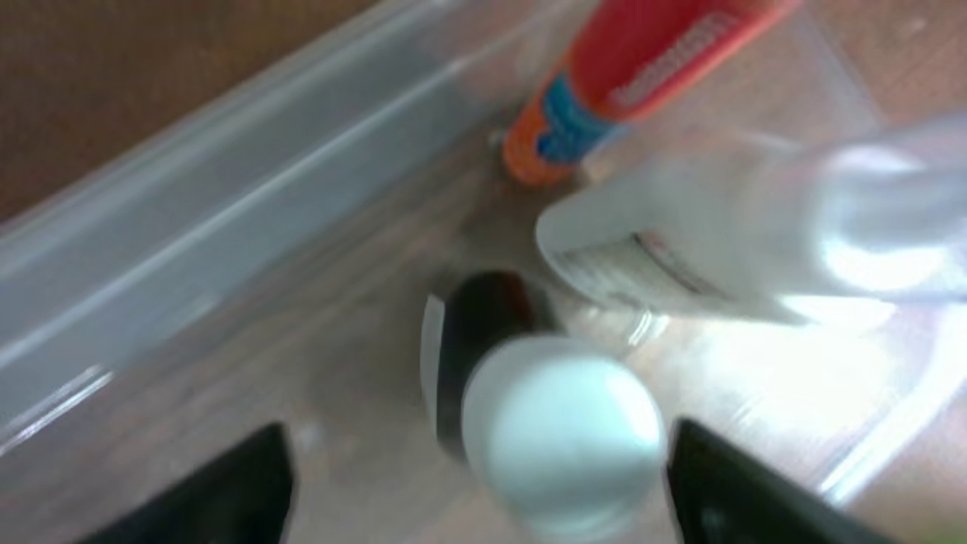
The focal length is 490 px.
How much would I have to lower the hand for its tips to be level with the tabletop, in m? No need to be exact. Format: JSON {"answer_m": 0.10}
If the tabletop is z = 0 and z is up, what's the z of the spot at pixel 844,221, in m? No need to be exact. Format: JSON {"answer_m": 0.13}
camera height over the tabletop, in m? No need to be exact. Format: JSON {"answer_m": 0.19}
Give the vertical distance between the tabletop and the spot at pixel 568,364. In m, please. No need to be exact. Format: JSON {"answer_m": 0.12}
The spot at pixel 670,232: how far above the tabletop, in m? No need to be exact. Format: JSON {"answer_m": 0.09}
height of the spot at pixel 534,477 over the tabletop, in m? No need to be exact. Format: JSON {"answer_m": 0.12}
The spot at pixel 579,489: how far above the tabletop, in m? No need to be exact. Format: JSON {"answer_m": 0.12}
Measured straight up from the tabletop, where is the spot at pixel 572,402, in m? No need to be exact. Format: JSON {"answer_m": 0.12}
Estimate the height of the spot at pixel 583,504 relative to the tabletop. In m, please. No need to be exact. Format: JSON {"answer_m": 0.12}
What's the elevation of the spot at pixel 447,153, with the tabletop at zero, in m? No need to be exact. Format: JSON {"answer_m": 0.00}
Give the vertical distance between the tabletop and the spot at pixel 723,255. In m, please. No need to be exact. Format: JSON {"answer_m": 0.11}
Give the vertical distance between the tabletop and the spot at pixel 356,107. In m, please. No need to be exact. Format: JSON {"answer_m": 0.00}
